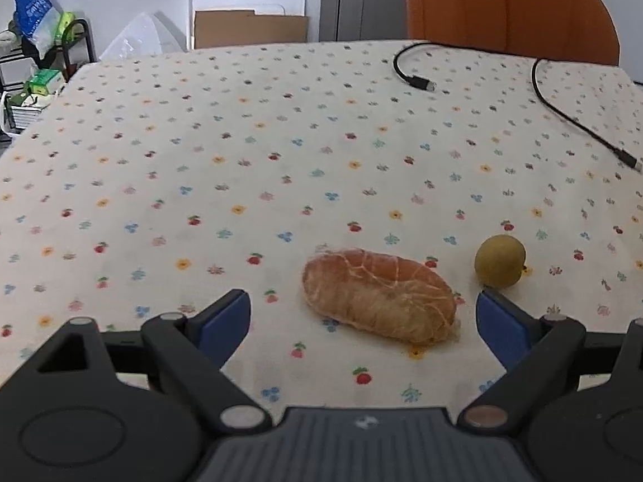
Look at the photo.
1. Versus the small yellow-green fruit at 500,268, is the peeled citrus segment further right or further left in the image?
Left
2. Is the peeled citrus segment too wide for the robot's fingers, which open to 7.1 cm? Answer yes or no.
No
